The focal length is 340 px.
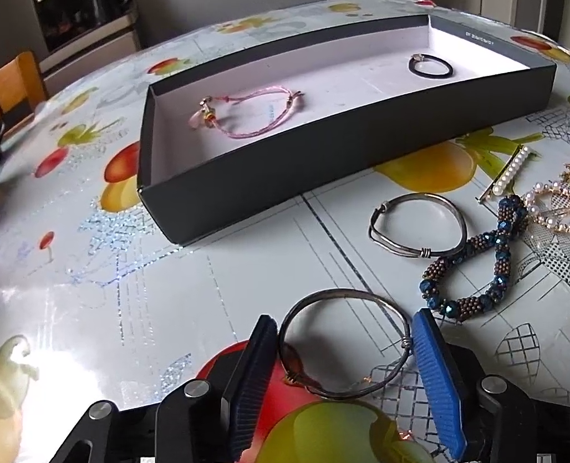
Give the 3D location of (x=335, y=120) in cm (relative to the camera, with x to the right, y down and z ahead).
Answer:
(2.3, -5.4, 15.9)

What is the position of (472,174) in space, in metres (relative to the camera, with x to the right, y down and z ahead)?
(0.105, -0.033, 0.171)

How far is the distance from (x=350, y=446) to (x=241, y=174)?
126 mm

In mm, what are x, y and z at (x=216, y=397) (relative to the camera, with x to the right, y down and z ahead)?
(-18, 40, 75)

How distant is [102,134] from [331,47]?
255mm

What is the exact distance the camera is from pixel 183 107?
0.937ft

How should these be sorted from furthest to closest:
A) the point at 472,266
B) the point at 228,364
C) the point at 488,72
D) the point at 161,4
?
the point at 161,4 → the point at 488,72 → the point at 472,266 → the point at 228,364

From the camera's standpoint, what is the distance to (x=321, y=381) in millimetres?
116

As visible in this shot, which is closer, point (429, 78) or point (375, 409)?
point (375, 409)

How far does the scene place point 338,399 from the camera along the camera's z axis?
0.11 m

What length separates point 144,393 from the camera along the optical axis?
0.13 m

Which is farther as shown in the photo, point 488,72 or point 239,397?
point 488,72

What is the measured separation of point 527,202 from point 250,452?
6.85 inches

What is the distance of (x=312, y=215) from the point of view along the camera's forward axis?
174 millimetres

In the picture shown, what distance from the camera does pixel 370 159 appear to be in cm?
18.6

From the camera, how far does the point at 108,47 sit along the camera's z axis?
2.866ft

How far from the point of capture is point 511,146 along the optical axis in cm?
18.2

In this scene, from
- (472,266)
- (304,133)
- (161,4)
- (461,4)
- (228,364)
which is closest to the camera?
(228,364)

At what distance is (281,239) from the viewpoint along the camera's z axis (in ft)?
0.55

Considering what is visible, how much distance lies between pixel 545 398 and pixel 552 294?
48 mm

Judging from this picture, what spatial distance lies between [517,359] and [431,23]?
34.3cm

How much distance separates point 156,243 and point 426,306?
0.15 metres

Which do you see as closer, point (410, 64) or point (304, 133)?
point (304, 133)
